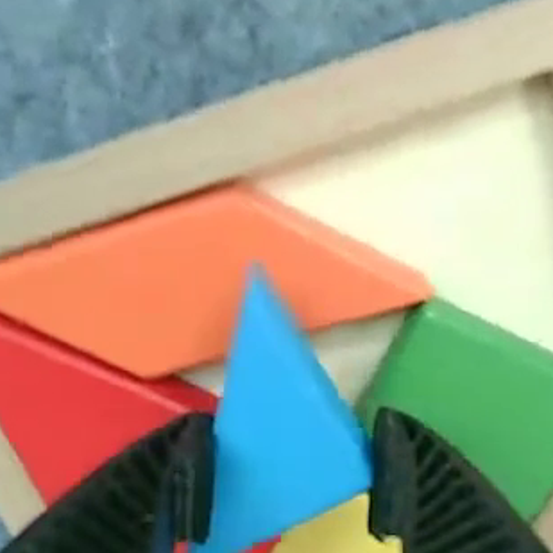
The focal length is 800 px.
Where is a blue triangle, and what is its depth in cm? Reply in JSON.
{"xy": [278, 403], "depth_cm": 11.9}
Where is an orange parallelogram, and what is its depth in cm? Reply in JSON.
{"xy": [156, 276], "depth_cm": 12.9}
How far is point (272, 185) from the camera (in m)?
0.13
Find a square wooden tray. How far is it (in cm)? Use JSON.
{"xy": [229, 144], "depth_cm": 12.3}
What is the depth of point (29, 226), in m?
0.13
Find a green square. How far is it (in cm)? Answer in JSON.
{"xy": [496, 391], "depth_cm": 13.5}
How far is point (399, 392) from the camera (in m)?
0.14
